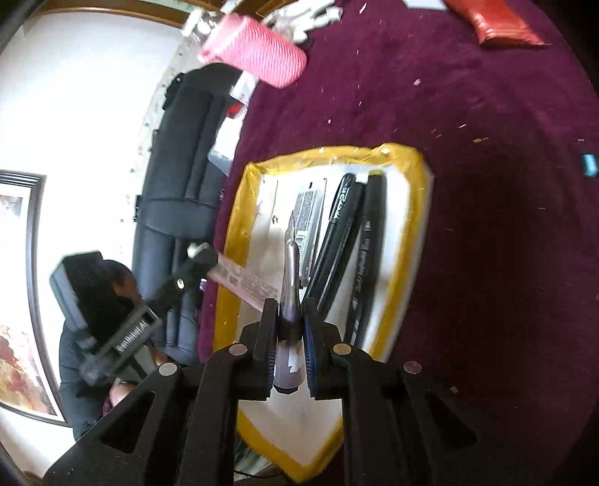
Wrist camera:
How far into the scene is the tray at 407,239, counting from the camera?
about 11 cm

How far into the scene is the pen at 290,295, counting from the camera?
about 12 cm

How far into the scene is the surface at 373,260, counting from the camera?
about 15 cm

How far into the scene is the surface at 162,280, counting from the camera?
about 104 cm

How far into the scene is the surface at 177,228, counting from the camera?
about 104 cm

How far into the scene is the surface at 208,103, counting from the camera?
about 102 cm

